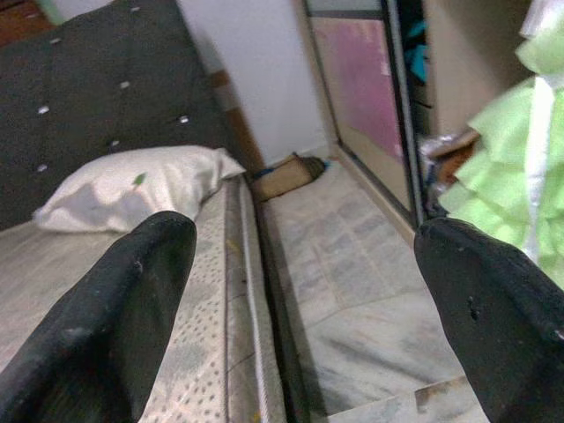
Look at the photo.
**What's nearer the camera in this picture, pixel (x=193, y=203) or pixel (x=62, y=226)?**
pixel (x=193, y=203)

**How far from the camera would you say pixel (x=127, y=210) is in mm?**
976

**Can you estimate how far pixel (x=70, y=212) is from pixel (x=62, y=226) in mm?**
60

**What's the distance to pixel (x=415, y=74) from the camera position in mm?**
931

**From this vantage point, how far off is pixel (x=359, y=321) in mm?**
1010

**What's the depth to pixel (x=107, y=230) in mm?**
986

**What distance is pixel (x=70, y=212) from the camera at in mm?**
1040

